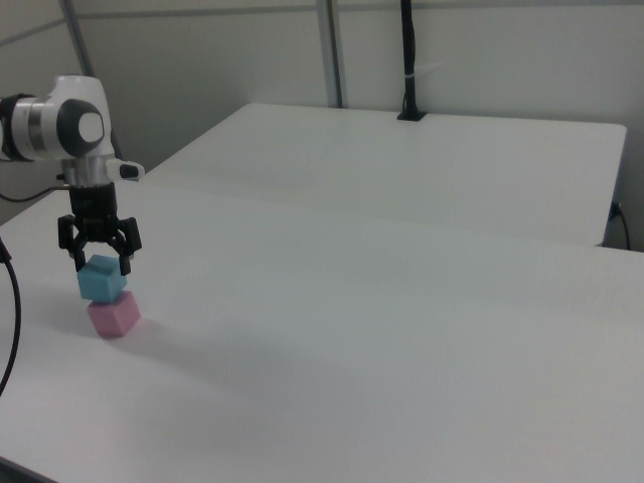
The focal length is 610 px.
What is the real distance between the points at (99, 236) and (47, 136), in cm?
22.8
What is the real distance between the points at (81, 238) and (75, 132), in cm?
23.7
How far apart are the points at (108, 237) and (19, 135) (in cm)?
23.3
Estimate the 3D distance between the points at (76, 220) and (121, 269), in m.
0.12
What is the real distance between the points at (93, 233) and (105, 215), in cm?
4.5
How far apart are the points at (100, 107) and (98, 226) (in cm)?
20.7
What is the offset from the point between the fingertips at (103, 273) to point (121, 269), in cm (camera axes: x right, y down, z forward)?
4.2, -0.9, -2.6
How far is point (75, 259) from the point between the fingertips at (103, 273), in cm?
5.4
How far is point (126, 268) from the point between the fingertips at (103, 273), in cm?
5.7
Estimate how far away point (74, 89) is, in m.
0.97
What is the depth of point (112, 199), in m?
1.07
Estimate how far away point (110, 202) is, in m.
1.07
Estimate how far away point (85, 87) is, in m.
0.99
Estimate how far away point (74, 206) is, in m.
1.05
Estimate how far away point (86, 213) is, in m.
1.05
